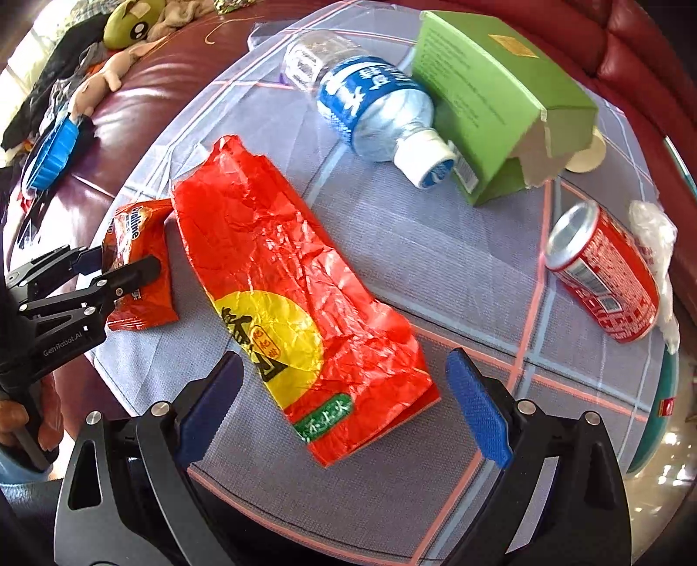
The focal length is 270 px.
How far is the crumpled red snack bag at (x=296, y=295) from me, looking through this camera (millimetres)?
around 151mm
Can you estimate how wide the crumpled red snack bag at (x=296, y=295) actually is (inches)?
around 3.1in
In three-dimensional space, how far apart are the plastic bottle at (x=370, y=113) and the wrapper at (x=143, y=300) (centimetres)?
around 17.9cm
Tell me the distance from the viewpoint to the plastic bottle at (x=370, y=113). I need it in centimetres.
around 12.5cm
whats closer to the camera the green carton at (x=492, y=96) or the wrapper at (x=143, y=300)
the green carton
